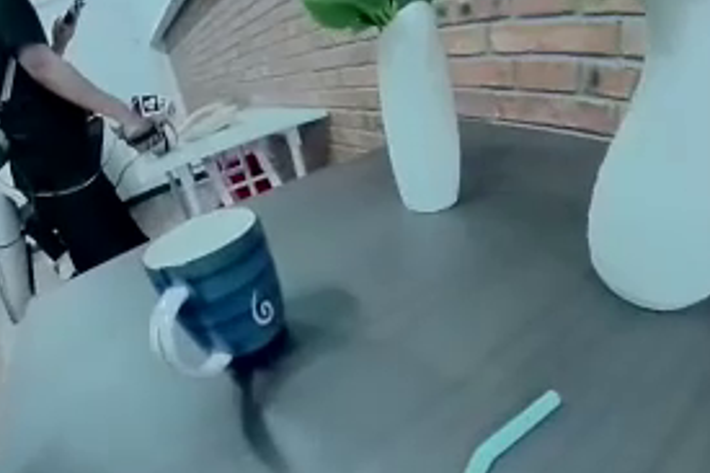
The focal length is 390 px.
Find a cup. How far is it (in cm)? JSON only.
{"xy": [210, 270], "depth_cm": 20.7}
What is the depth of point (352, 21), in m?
0.337
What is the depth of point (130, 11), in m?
2.678
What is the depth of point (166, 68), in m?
3.074
